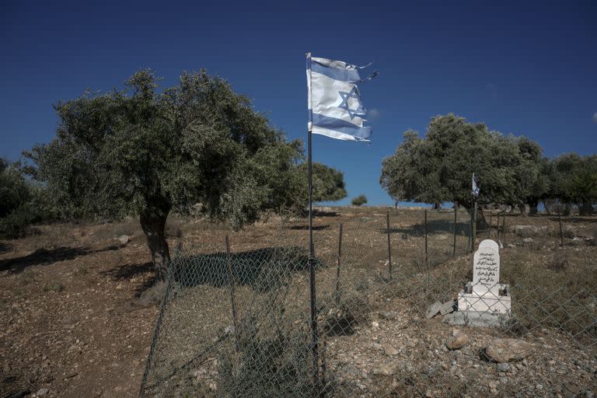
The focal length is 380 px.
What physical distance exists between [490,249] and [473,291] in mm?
936

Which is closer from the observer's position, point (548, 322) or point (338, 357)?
point (338, 357)

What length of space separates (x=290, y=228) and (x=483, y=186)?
12.6m

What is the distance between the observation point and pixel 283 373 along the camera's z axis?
15.1ft

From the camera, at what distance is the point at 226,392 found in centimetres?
451

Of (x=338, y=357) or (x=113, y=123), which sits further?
(x=113, y=123)

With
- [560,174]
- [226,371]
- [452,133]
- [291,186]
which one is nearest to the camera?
[226,371]

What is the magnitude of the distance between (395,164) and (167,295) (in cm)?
1945

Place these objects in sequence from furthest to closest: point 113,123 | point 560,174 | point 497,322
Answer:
point 560,174, point 113,123, point 497,322

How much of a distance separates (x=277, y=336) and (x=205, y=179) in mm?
5380

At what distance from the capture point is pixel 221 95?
9.84m

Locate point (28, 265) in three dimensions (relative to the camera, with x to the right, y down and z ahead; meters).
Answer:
(-10.62, 2.61, 15.07)

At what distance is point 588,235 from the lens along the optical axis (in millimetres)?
18672

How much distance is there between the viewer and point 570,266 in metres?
10.7

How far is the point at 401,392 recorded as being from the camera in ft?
14.8

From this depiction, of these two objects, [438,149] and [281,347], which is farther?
[438,149]

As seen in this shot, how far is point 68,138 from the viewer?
9320 mm

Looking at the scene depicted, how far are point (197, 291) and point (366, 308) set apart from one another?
3205mm

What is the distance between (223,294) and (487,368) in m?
5.03

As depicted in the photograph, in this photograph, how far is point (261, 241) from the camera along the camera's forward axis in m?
19.2

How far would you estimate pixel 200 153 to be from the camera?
8984 millimetres

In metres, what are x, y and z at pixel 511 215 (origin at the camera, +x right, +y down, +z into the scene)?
(22.13, 1.74, 39.88)

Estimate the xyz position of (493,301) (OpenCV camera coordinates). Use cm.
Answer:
(355, 186, 698)
